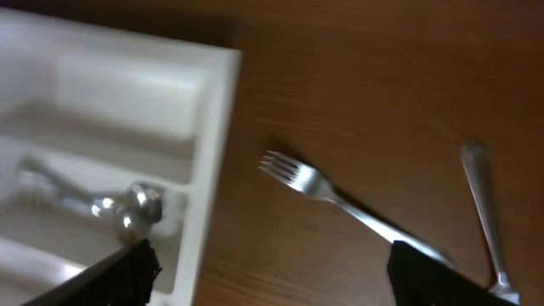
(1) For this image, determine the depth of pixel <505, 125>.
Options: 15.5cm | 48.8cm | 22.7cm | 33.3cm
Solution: 22.7cm
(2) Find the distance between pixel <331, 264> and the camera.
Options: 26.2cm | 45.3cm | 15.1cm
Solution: 26.2cm
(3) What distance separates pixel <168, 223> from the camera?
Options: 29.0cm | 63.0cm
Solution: 29.0cm
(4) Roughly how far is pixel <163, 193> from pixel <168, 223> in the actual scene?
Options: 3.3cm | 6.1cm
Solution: 3.3cm
